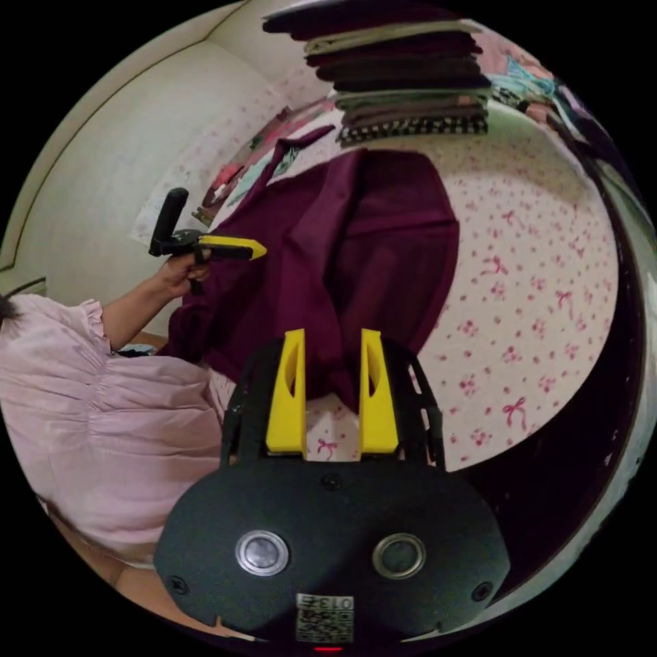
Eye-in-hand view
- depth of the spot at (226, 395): 321 mm
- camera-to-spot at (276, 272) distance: 308 mm
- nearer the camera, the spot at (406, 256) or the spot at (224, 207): the spot at (406, 256)
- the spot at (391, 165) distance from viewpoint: 246 mm
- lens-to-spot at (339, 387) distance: 202 mm
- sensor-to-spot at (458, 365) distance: 153 mm
